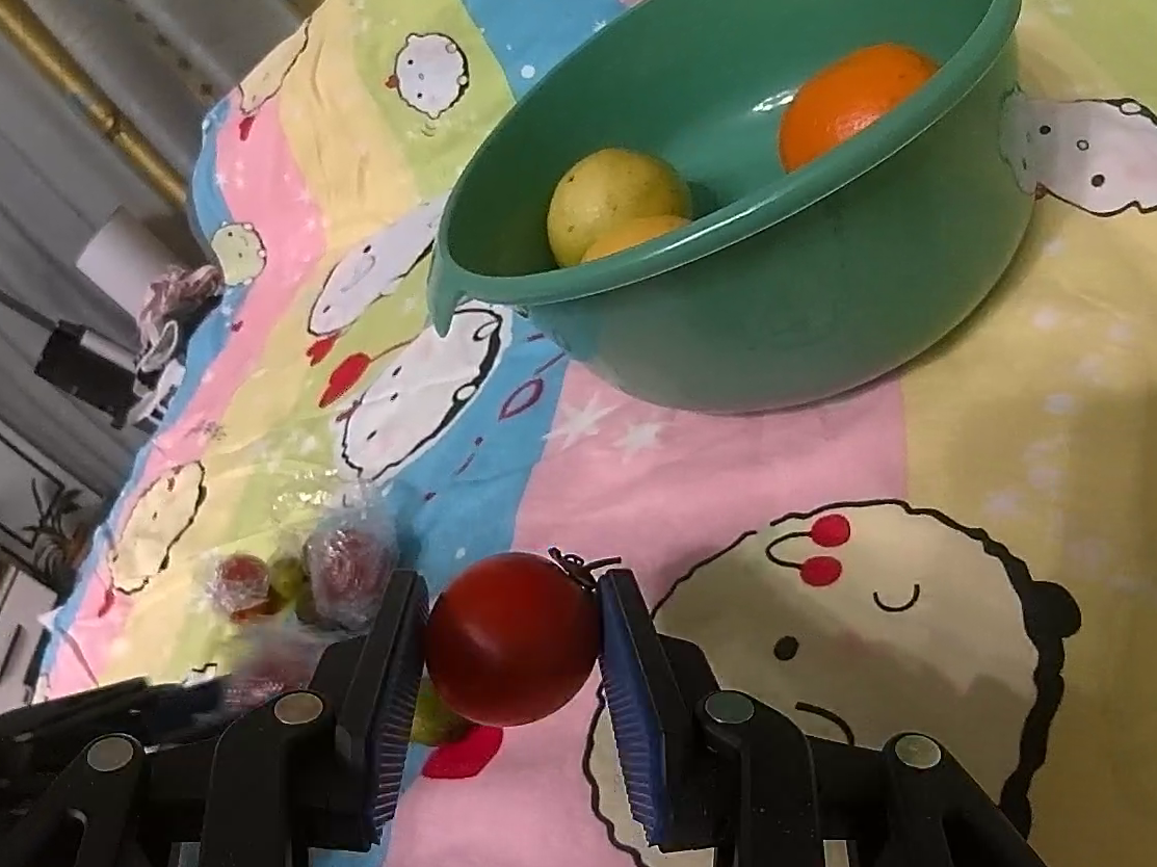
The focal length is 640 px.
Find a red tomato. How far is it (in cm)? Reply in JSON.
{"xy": [511, 642], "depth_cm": 10.8}
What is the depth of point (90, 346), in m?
1.276
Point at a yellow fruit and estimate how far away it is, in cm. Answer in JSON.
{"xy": [615, 187], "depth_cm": 21.3}
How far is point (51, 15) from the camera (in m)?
0.760
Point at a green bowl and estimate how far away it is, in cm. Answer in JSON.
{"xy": [800, 285], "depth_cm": 11.7}
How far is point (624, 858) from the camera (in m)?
0.111
